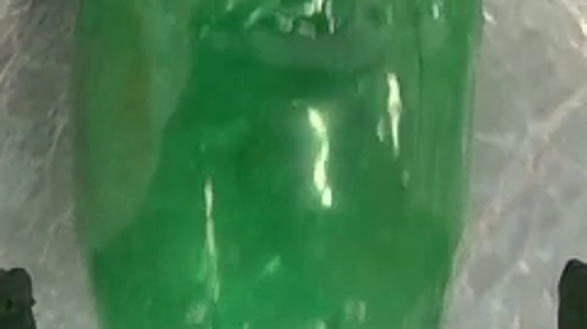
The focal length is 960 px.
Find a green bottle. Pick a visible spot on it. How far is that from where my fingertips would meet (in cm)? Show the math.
Where the fingertips would meet: at (293, 299), depth ~ 14.9 cm
Green bottle: at (269, 196), depth ~ 12.1 cm
Forward = object depth - fingertip depth = 12.1 - 14.9 = -2.8 cm
Right of the fingertips ~ -0.3 cm
Down from the fingertips ~ -1.7 cm
Total distance = sqrt(forward**2 + right**2 + down**2) = sqrt((-2.8)**2 + (-0.3)**2 + (-1.7)**2) = 3.3 cm
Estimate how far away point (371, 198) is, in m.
0.12
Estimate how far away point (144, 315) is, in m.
0.13
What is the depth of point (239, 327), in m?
0.13
